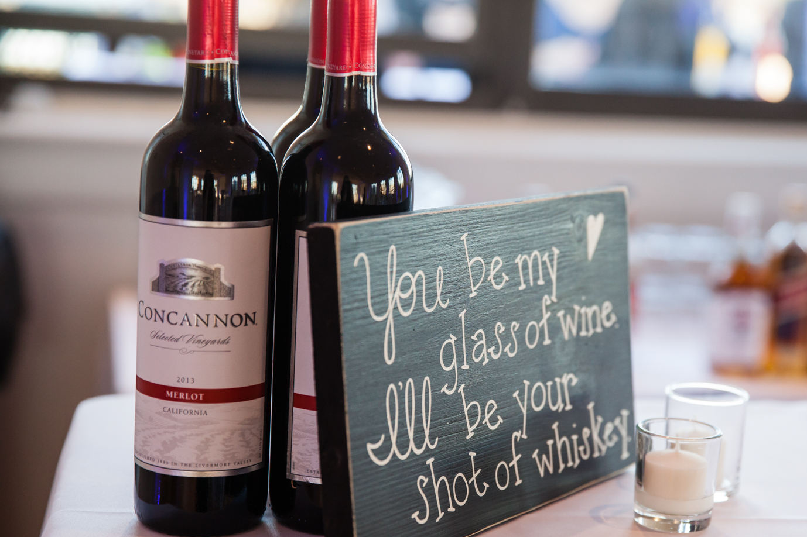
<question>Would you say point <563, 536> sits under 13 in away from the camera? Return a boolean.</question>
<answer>false</answer>
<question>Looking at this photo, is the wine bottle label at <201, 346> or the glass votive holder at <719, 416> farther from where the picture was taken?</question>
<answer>the glass votive holder</answer>
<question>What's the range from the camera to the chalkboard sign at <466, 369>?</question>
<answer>about 30.3 in</answer>
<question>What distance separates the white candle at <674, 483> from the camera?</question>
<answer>about 31.0 in</answer>
